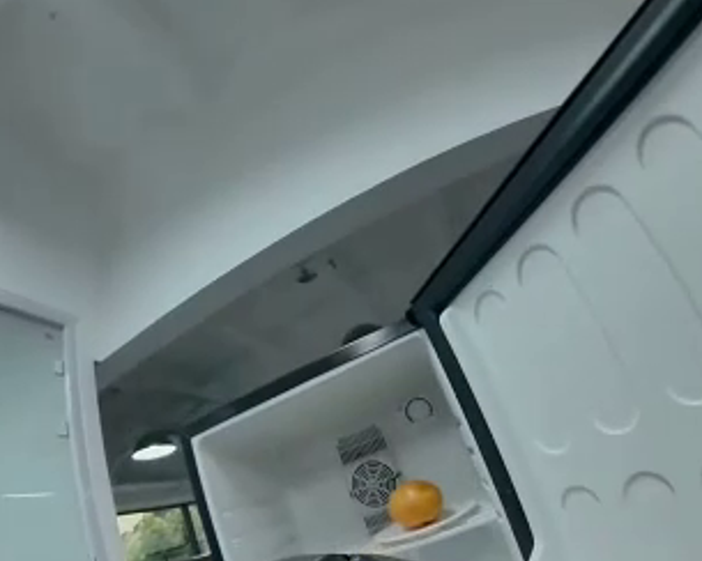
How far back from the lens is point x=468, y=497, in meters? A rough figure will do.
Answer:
0.47m
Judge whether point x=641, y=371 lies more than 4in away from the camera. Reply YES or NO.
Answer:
YES
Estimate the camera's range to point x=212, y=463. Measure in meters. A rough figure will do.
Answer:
0.45m
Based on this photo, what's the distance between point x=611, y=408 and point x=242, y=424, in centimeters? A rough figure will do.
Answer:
45cm
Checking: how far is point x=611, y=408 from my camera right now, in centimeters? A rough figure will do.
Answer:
19cm
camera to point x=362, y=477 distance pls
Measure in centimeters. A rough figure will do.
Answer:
54cm
